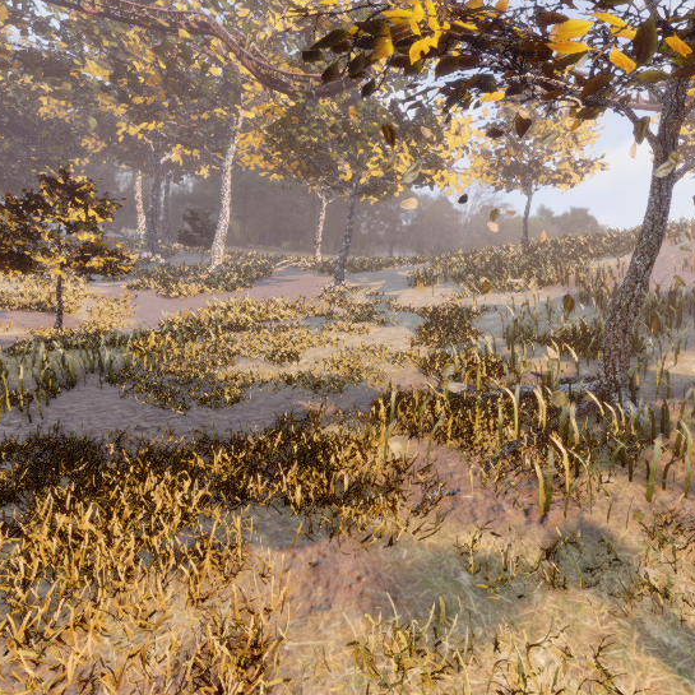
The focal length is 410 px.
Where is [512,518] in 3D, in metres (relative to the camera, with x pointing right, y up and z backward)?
(2.53, -2.60, -6.23)

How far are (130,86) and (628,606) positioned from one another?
47420 mm

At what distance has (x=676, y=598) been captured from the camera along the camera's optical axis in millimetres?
4721

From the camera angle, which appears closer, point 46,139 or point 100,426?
point 100,426

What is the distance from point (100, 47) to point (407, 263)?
32262 mm

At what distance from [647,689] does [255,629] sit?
3941 mm

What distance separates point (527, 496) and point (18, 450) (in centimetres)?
988

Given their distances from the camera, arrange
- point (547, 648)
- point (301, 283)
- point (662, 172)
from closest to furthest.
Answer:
point (547, 648)
point (662, 172)
point (301, 283)

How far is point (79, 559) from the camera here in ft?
20.3

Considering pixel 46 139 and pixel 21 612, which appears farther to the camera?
pixel 46 139

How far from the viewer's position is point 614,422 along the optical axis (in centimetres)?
846

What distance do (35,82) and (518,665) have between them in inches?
2590

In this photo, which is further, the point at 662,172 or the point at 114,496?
the point at 114,496

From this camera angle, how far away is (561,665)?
4.21m

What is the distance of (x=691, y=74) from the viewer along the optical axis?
17.4ft

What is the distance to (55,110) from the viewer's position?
60924 millimetres

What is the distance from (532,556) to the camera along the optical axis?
5.52 meters

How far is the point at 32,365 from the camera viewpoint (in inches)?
537

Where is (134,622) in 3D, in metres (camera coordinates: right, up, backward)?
(-2.31, -3.00, -4.78)

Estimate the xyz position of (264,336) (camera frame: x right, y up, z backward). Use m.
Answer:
(-3.64, 0.56, -18.49)

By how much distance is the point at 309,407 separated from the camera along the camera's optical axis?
10.7 metres

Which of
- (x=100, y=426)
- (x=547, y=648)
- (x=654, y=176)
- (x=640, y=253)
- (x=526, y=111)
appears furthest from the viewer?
(x=100, y=426)

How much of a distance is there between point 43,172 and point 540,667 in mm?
24424
